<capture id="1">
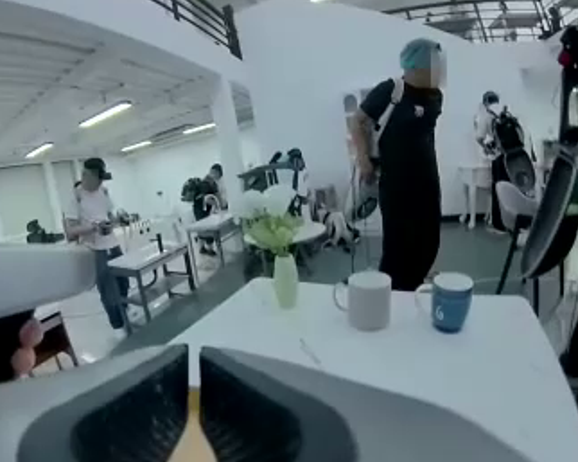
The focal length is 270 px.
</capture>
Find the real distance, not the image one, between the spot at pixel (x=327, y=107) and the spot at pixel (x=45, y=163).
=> The actual distance between the spot at pixel (x=327, y=107) and the spot at pixel (x=45, y=163) is close to 5.21 m.
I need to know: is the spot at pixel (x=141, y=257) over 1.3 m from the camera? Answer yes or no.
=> yes
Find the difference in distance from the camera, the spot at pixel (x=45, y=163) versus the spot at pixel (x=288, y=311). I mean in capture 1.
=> Behind the spot at pixel (x=288, y=311), at a greater camera distance, sits the spot at pixel (x=45, y=163), by 3.10 m.
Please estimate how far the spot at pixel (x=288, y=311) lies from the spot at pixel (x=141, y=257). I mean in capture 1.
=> The actual distance between the spot at pixel (x=288, y=311) and the spot at pixel (x=141, y=257) is close to 1.92 m.
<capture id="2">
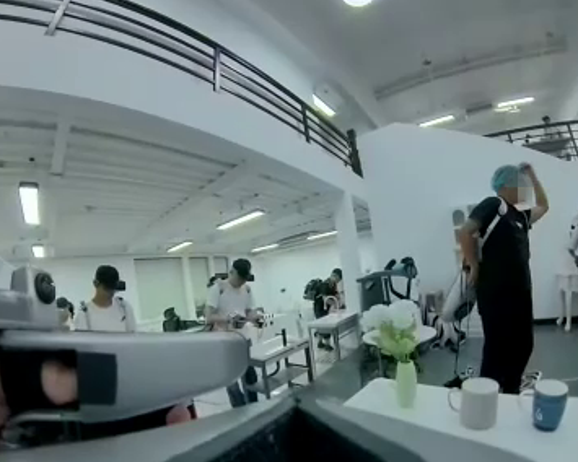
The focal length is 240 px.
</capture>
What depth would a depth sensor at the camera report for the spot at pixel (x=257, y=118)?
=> The spot at pixel (x=257, y=118) is at a depth of 2.59 m.
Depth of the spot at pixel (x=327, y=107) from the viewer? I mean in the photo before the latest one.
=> From where the picture was taken, the spot at pixel (x=327, y=107) is about 3.72 m away.
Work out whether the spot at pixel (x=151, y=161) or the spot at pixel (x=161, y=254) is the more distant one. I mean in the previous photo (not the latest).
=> Measured from the camera, the farther of the spot at pixel (x=151, y=161) and the spot at pixel (x=161, y=254) is the spot at pixel (x=151, y=161).
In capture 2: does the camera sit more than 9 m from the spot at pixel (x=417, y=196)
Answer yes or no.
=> no
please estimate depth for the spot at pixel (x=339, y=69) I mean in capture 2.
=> As far as I can tell, the spot at pixel (x=339, y=69) is 4.48 m from the camera.
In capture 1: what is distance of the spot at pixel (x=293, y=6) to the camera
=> The spot at pixel (x=293, y=6) sits 3.43 m from the camera.
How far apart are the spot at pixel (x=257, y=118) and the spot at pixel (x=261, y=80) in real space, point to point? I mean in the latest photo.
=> The spot at pixel (x=257, y=118) and the spot at pixel (x=261, y=80) are 0.93 m apart.
